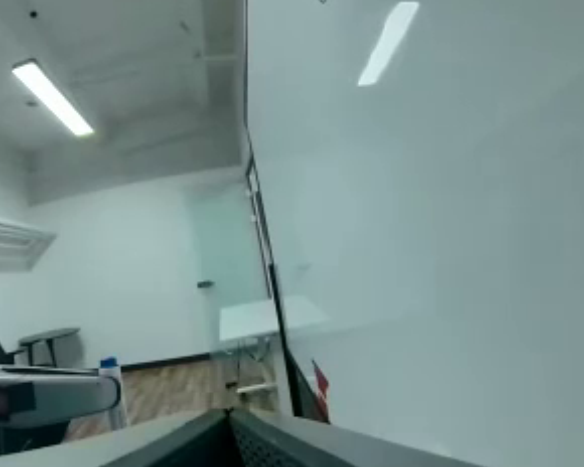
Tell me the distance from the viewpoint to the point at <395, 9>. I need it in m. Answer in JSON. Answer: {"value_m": 0.16}
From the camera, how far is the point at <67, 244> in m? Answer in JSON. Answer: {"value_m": 3.08}
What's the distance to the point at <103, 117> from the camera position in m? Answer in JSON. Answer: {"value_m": 3.12}
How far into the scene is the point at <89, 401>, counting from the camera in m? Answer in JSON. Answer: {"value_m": 0.15}
